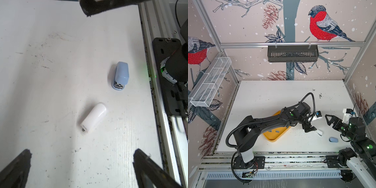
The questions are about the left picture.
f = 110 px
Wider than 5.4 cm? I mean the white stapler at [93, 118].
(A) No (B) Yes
(A)
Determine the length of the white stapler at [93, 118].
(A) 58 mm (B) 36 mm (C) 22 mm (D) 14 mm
(A)
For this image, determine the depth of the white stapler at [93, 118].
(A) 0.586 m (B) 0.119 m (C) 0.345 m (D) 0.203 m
(D)
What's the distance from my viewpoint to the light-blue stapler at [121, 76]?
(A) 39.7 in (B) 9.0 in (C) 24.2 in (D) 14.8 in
(B)
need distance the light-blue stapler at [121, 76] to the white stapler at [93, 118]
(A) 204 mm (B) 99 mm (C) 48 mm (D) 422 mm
(B)
